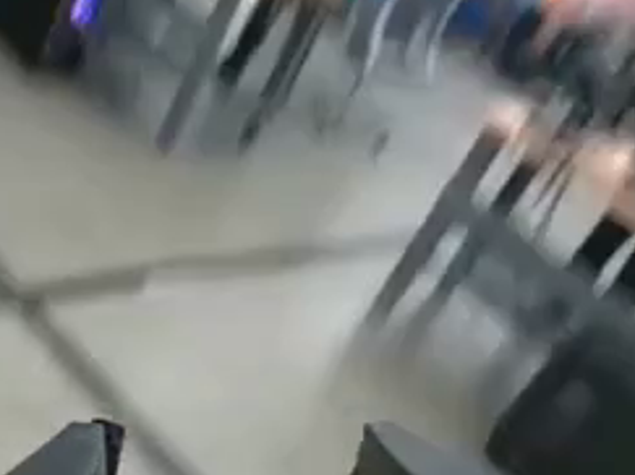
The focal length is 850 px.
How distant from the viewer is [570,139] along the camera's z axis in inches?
118.65

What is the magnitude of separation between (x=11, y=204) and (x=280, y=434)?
3.768ft

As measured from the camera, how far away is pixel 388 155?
16.385 ft

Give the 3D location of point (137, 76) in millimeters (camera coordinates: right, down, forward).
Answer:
(-806, -709, 3757)

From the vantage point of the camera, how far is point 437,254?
11.886 feet

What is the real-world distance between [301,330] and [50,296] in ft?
3.083

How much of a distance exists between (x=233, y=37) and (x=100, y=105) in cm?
63.9

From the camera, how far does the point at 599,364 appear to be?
2.760 metres

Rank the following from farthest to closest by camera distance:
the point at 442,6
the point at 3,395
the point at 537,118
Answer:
the point at 442,6 → the point at 537,118 → the point at 3,395

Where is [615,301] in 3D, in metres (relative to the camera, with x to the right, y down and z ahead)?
(0.982, 0.225, 3.063)

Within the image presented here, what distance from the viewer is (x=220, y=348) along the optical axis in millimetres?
2631

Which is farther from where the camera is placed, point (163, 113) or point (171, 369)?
point (163, 113)

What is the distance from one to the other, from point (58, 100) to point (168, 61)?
48.8 cm

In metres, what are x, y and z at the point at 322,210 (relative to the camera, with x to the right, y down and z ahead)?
(0.004, -0.119, 3.934)

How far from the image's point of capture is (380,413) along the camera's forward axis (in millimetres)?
2800

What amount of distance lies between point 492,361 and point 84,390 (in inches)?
75.75

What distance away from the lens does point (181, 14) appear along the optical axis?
136.82 inches

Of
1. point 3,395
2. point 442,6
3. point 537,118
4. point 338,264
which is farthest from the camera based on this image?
point 442,6

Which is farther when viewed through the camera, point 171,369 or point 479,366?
point 479,366

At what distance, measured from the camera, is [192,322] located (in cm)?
267.8

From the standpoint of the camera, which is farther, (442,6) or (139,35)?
(442,6)

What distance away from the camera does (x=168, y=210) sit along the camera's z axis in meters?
3.198

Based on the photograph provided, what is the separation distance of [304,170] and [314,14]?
804 mm
